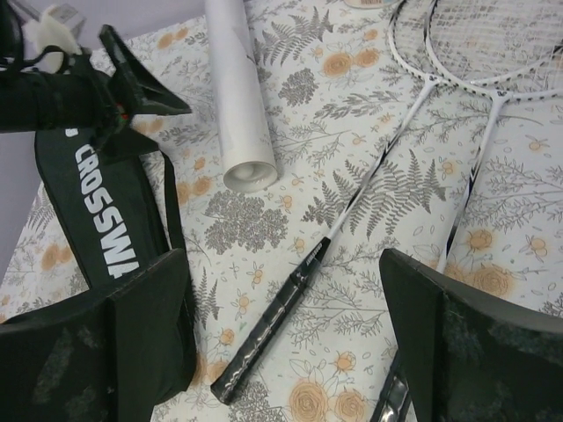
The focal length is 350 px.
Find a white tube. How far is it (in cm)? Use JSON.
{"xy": [244, 142], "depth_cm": 41.0}
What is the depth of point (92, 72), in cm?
36.2
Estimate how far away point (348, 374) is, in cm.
33.0
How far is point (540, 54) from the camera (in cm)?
35.4
